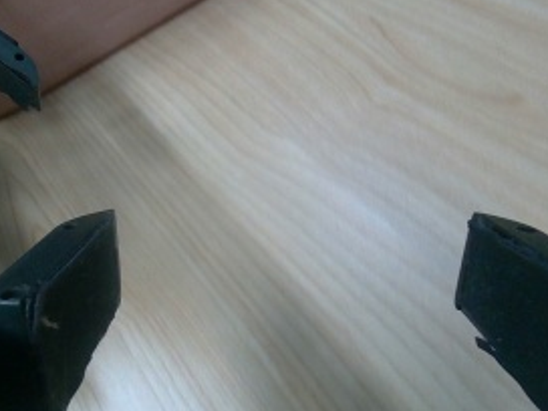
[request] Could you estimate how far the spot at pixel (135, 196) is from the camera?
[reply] 0.224 meters.
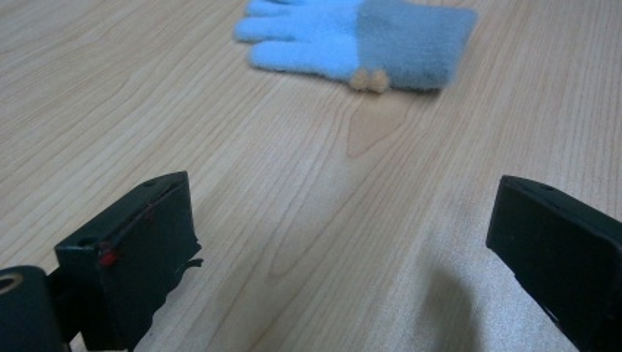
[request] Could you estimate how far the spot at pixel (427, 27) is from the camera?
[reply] 0.156 meters.
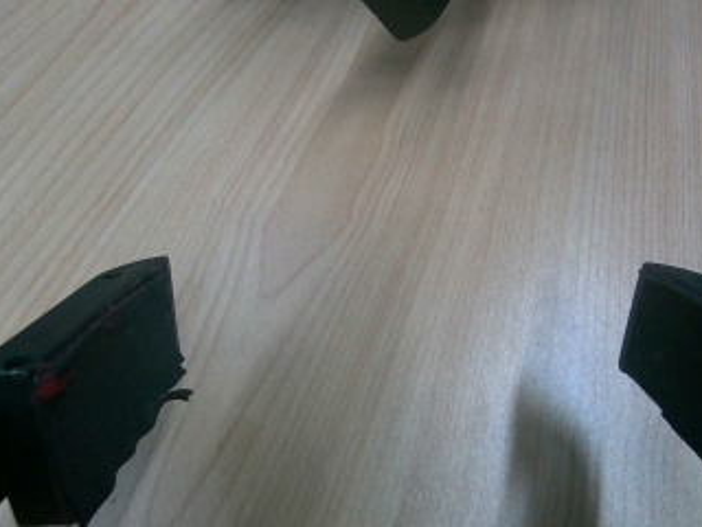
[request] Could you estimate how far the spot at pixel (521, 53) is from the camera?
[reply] 0.181 meters.
